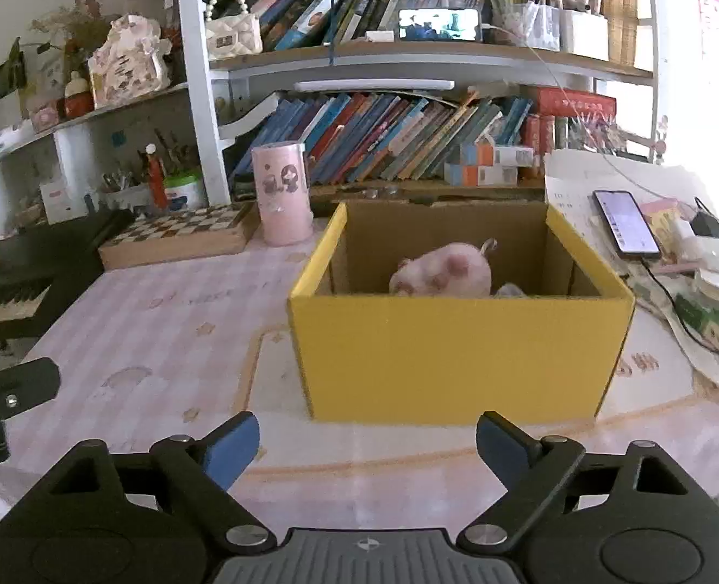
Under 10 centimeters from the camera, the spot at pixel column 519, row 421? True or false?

False.

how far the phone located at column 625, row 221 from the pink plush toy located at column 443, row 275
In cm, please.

36.4

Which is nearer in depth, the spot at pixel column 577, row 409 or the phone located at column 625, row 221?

spot at pixel column 577, row 409

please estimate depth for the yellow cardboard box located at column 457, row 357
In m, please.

0.266

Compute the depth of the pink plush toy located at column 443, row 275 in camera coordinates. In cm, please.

39.9

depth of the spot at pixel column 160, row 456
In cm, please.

7.7

